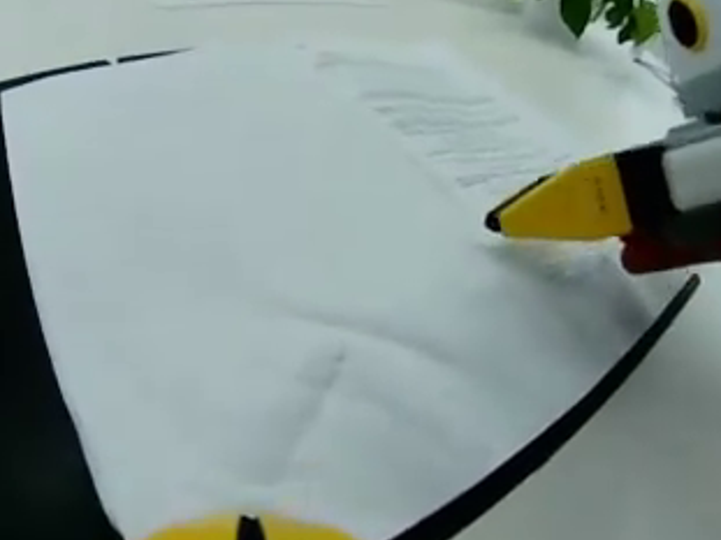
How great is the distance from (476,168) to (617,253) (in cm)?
9.6

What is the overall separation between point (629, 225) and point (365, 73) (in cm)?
22.3

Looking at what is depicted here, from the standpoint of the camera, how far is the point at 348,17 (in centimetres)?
45.0

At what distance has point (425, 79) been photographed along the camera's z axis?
34.3cm

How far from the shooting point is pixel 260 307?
0.16m

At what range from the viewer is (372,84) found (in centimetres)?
30.8

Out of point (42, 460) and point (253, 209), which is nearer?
point (42, 460)

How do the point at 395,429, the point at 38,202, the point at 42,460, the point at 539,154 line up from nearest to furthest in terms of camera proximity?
the point at 42,460 → the point at 395,429 → the point at 38,202 → the point at 539,154

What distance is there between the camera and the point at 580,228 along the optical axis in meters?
0.16

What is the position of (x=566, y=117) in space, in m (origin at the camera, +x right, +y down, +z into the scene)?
(0.204, -0.144, 0.426)

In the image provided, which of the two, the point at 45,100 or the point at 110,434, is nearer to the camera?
the point at 110,434

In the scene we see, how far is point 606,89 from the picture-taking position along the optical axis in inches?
23.77

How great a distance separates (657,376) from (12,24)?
1.685 ft

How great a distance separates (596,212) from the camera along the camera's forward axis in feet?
0.52

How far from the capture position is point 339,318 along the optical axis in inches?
6.64

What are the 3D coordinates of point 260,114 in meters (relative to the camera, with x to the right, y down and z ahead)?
(-0.051, -0.084, 0.249)

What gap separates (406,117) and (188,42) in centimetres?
16.8

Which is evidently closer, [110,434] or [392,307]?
[110,434]

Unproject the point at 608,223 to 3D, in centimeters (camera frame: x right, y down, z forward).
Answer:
(8.9, -1.7, 15.7)

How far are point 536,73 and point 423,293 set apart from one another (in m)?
0.44

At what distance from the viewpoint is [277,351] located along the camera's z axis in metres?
0.15

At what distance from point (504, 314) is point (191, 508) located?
0.14 metres

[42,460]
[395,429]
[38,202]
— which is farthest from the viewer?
[38,202]
